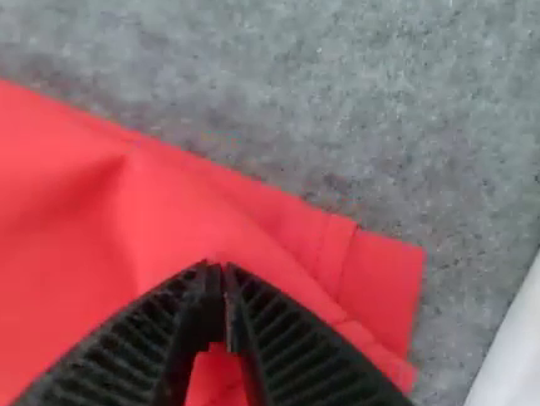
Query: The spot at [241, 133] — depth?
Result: I'd say 162mm.
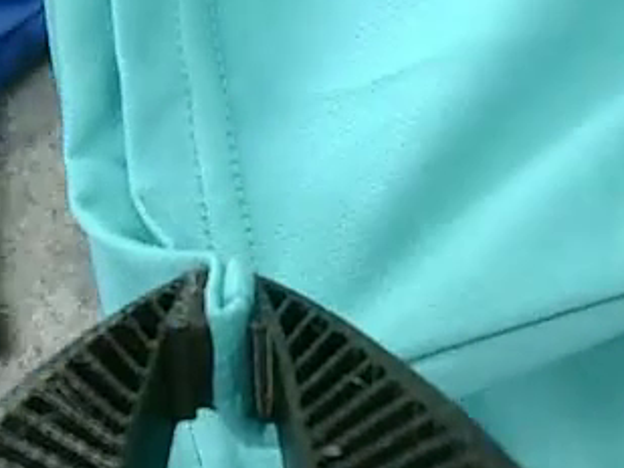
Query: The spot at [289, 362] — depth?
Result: I'd say 111mm.
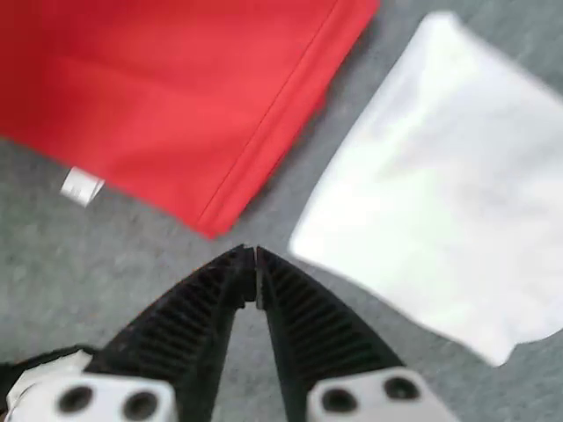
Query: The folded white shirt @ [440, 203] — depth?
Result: I'd say 219mm.
